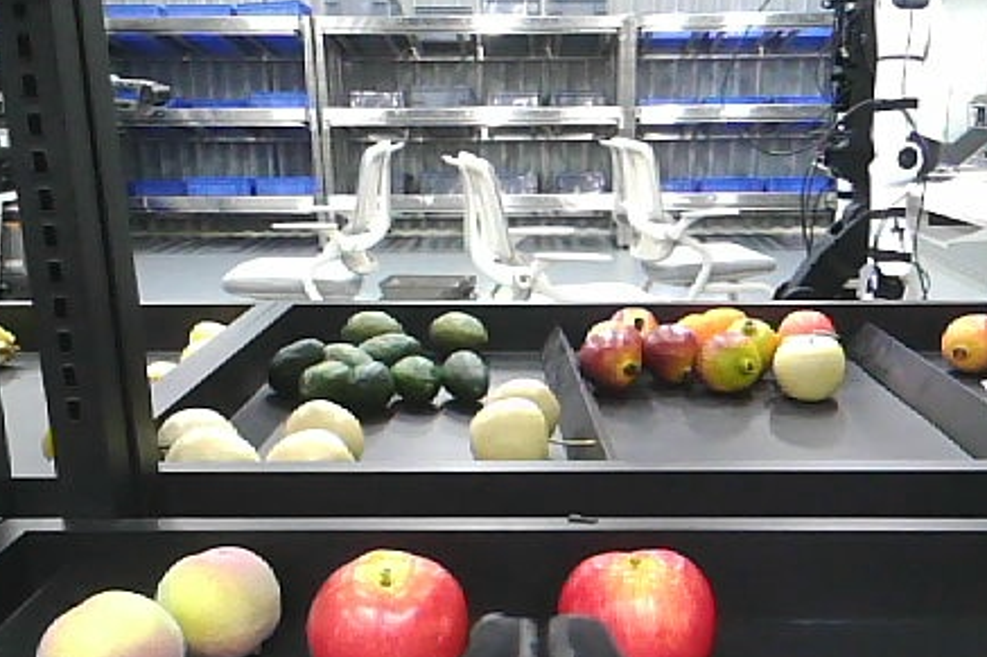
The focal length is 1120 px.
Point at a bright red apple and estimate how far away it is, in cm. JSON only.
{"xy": [671, 348], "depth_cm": 137.8}
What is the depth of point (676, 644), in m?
0.669
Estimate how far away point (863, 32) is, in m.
2.251
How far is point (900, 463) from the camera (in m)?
0.901
